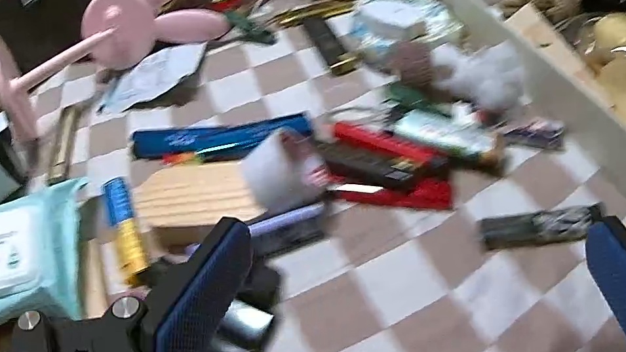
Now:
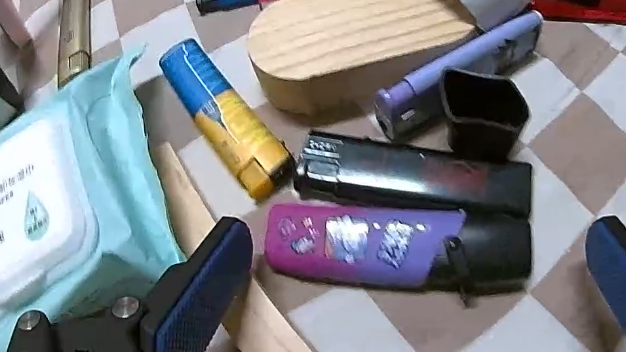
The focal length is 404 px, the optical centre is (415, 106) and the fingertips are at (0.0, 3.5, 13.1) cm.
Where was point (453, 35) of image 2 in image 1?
[248, 216]
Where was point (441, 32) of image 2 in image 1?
[242, 213]
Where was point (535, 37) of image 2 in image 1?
[324, 221]
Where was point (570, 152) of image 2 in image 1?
[325, 313]
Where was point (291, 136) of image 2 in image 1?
[156, 255]
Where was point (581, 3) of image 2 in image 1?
[395, 190]
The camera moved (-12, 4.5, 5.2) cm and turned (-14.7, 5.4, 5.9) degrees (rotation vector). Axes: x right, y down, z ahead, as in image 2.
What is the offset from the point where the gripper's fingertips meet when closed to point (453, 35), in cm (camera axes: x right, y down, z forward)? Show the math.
Same point in image 1: (248, 216)
Lens distortion: too large to triangulate
Depth by eye: about 14.7 cm
Right of the camera = (x - centre x) * depth / focal length = (453 - 415) * 14.7 / 404 = 1.4 cm
Down from the camera = (y - centre y) * depth / focal length = (35 - 106) * 14.7 / 404 = -2.6 cm
From the fingertips = (right, down, depth) - fingertips = (1.4, -2.6, 14.7) - (0.0, 3.5, 13.1) = (1.4, -6.1, 1.6) cm
Is that point where the fingertips would close? no
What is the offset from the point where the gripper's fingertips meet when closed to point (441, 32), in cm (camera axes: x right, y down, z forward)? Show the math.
Same point in image 1: (242, 213)
Lens distortion: too large to triangulate
Depth by eye: about 14.7 cm
Right of the camera = (x - centre x) * depth / focal length = (441 - 415) * 14.7 / 404 = 0.9 cm
Down from the camera = (y - centre y) * depth / focal length = (32 - 106) * 14.7 / 404 = -2.7 cm
From the fingertips = (right, down, depth) - fingertips = (0.9, -2.7, 14.7) - (0.0, 3.5, 13.1) = (0.9, -6.2, 1.6) cm
Is that point where the fingertips would close? no
